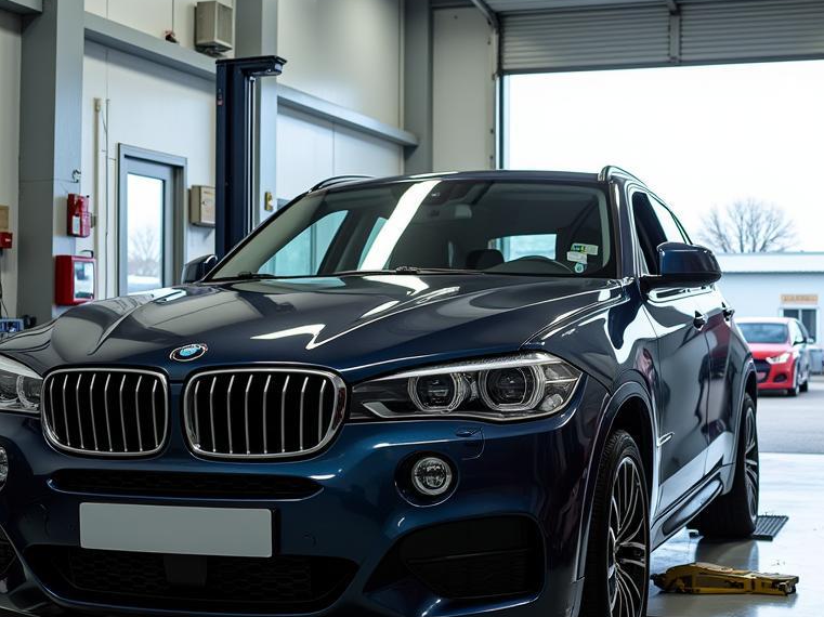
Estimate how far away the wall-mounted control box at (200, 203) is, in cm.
1092.2
